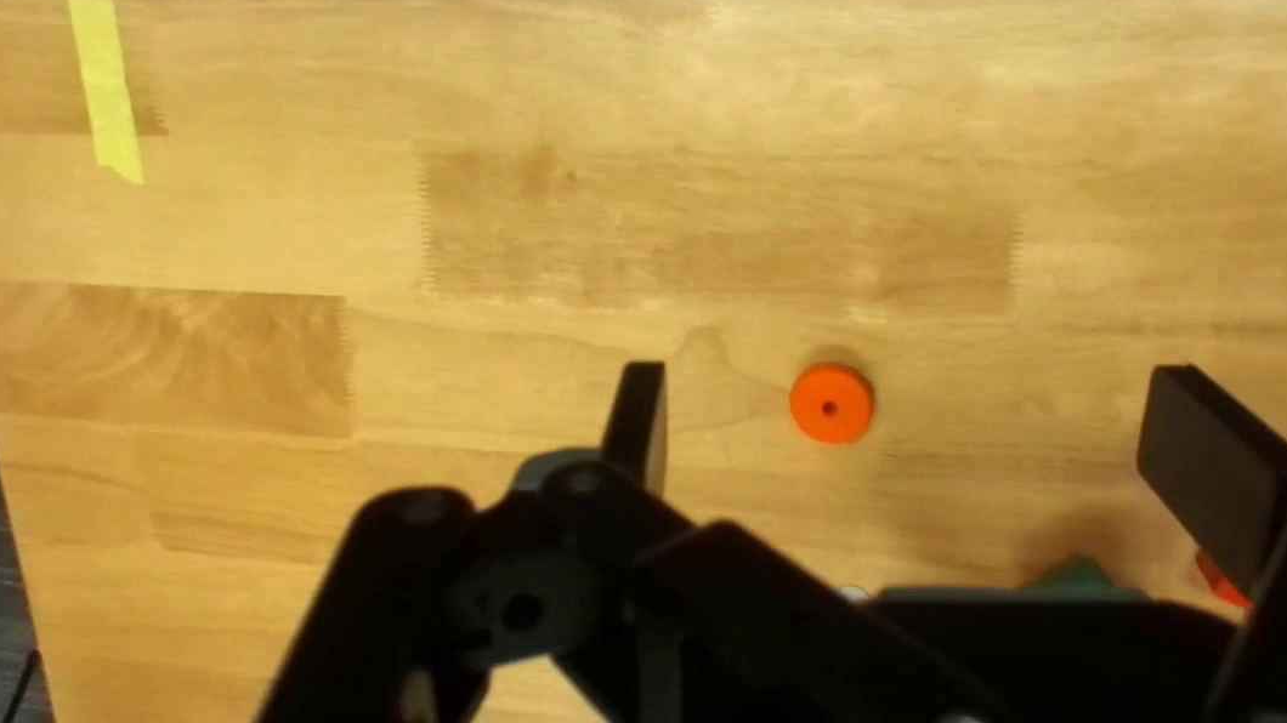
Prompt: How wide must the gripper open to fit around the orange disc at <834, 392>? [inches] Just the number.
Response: 1.5

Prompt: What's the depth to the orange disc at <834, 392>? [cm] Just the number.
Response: 39.8

